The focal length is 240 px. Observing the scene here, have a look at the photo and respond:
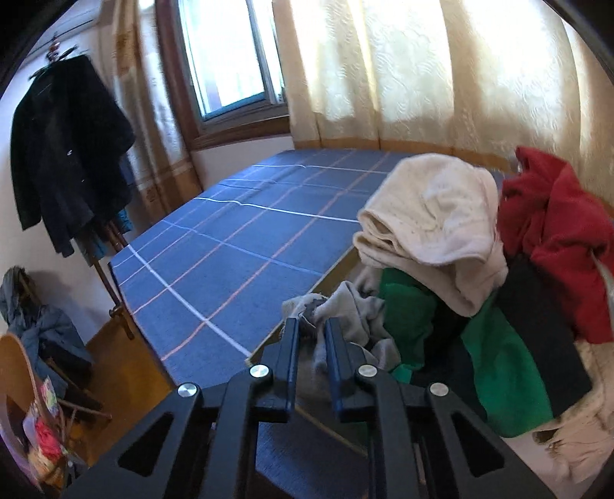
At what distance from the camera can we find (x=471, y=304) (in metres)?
0.107

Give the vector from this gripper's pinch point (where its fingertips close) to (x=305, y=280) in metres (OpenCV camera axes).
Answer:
(-0.005, -0.023, 0.082)

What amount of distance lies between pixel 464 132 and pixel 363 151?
25.0 cm

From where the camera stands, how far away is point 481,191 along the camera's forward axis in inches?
4.33

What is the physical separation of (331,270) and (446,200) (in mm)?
95

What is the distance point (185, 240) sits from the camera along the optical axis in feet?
1.043

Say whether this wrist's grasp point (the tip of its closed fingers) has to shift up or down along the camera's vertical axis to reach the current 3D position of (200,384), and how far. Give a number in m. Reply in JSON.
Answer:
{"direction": "down", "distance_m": 0.051}

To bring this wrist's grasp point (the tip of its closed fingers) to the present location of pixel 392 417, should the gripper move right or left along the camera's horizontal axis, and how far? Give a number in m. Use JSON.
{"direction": "right", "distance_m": 0.022}

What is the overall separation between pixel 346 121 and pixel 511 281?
54.2 cm

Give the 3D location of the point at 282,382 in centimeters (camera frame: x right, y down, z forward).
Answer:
(-0.9, 4.0, 7.2)

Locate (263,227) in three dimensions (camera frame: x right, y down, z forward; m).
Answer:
(-0.061, -0.048, 0.301)

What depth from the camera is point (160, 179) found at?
41.57 inches

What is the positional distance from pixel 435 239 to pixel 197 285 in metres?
0.225

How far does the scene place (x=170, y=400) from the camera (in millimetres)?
55

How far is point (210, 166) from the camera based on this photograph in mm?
1039

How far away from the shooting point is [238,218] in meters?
0.335

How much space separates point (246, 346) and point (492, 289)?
171 mm

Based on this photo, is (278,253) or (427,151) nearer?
(278,253)

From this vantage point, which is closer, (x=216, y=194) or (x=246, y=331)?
(x=246, y=331)

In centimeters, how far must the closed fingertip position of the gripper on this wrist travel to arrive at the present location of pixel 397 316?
4.7

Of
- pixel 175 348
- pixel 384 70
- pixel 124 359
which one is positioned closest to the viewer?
pixel 175 348

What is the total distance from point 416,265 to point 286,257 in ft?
0.487

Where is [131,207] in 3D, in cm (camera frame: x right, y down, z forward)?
(-105.2, -33.4, 106.8)

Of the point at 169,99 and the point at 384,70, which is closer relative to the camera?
the point at 384,70

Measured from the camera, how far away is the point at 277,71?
608 millimetres

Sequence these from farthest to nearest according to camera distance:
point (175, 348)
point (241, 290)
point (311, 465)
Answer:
point (241, 290) → point (175, 348) → point (311, 465)

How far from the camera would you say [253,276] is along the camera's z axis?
0.228 m
